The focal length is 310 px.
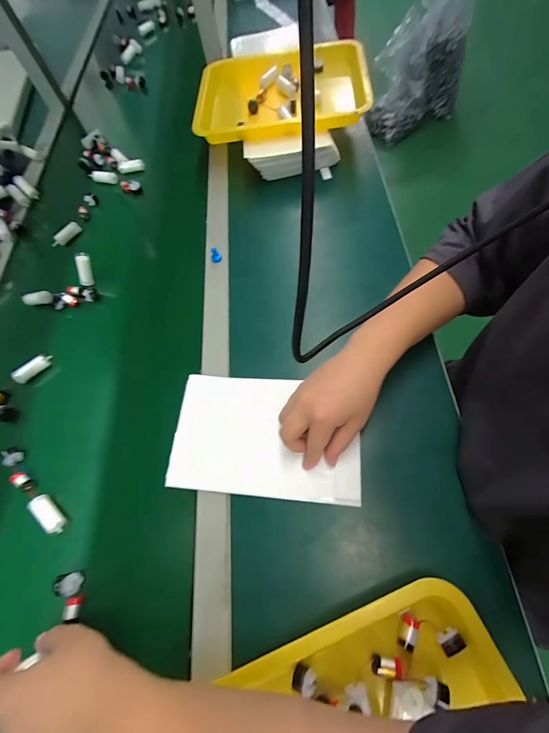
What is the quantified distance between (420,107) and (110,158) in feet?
6.14

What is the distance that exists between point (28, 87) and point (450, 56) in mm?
2017

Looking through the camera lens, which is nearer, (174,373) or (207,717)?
(207,717)

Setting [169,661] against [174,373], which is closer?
[169,661]

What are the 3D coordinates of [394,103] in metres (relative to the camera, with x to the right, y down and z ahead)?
(0.667, -1.464, 1.735)

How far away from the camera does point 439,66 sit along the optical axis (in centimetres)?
166.6

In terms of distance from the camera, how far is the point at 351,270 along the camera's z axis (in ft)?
3.34

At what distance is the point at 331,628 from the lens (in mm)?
295

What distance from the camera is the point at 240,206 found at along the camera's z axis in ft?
2.03

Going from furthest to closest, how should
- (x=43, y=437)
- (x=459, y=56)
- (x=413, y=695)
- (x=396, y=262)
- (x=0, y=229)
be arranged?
(x=459, y=56)
(x=396, y=262)
(x=0, y=229)
(x=43, y=437)
(x=413, y=695)

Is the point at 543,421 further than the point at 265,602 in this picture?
No

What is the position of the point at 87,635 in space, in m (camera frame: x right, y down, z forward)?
(-0.184, 0.265, 0.306)

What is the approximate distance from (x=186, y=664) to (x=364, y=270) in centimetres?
102.0

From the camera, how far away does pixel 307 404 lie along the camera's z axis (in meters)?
0.35

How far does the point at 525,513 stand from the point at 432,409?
0.15 meters

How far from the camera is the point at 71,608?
0.35 m

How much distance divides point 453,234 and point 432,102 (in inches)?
81.11

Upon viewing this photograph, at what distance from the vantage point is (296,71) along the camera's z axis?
654 mm

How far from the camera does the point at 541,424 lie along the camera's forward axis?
0.836ft

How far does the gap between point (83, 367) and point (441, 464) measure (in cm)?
58.6

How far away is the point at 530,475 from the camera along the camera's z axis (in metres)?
0.26

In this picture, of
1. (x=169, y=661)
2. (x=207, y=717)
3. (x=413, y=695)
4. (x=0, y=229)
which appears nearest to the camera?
(x=207, y=717)

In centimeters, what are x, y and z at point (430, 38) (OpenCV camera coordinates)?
(78.9, -165.5, 157.0)
